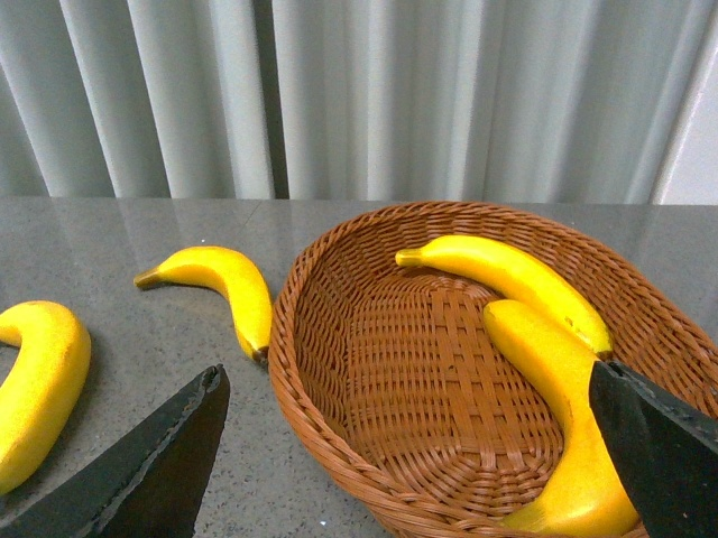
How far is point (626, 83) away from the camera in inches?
22.51

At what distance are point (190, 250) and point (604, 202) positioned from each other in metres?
0.570

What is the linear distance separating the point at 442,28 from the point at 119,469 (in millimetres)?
614

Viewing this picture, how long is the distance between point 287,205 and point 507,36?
0.360 meters

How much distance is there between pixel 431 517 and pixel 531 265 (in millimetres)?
257

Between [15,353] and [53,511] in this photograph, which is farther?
[15,353]

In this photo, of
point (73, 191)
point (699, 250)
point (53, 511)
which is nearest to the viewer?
point (53, 511)

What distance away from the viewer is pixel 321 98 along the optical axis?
0.608 meters

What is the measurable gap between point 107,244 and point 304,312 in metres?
0.342

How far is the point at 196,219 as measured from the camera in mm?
582

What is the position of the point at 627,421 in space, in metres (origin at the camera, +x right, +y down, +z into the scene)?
(0.053, 0.029, 0.088)

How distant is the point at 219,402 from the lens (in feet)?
0.306

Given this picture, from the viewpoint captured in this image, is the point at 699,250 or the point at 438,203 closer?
the point at 438,203

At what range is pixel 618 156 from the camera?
61.7cm

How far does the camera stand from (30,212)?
0.607 meters

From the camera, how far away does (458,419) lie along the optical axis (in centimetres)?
27.9

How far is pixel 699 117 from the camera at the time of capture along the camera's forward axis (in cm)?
55.8

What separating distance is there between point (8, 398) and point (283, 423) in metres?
0.161

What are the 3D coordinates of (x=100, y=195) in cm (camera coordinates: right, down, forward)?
(-40.0, -12.2, 68.4)

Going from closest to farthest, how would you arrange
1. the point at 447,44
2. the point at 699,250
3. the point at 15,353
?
the point at 15,353 < the point at 699,250 < the point at 447,44

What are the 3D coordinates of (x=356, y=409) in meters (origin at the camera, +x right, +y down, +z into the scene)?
(-0.002, 0.086, 0.284)

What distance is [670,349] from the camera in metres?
0.270

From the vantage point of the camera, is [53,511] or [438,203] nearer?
[53,511]
